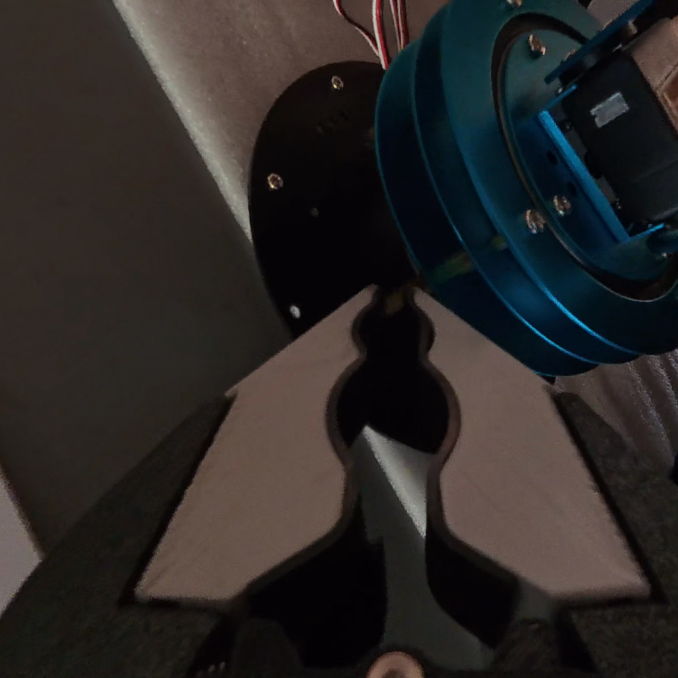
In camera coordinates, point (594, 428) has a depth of 8 centimetres.
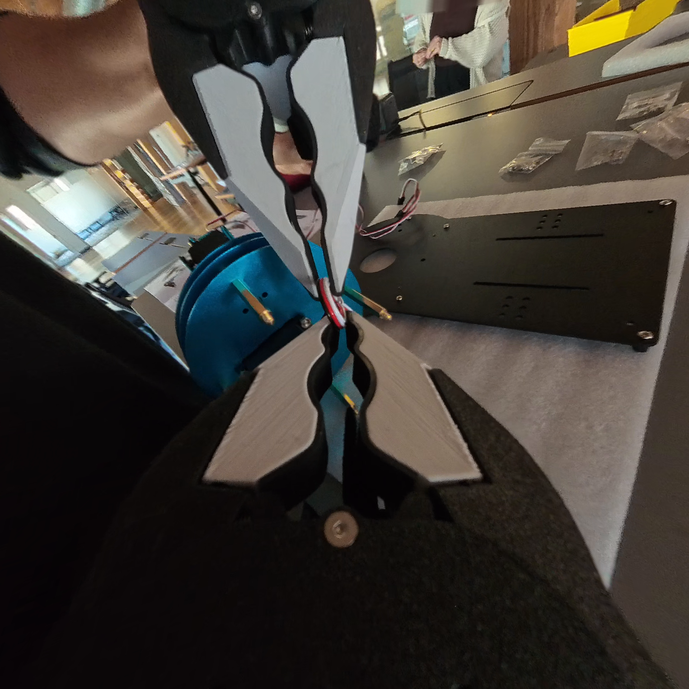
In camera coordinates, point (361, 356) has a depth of 10 centimetres.
